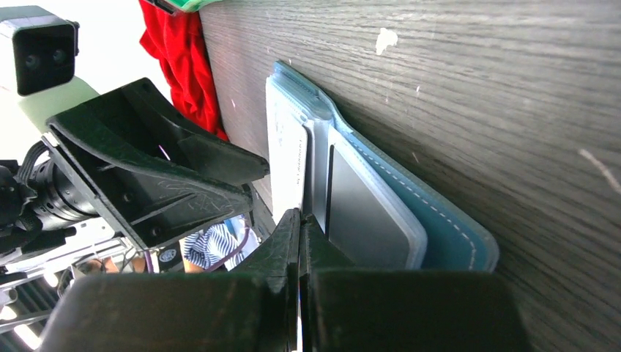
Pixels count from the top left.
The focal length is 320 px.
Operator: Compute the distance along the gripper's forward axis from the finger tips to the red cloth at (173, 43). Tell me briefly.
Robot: About 0.296 m along the axis.
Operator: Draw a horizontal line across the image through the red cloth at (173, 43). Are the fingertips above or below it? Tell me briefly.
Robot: In the image, the fingertips are below the red cloth at (173, 43).
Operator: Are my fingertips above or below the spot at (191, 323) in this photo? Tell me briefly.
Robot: The fingertips appear above the spot at (191, 323) in the photo.
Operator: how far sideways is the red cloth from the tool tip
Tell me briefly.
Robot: Looks like 0.160 m to the left.
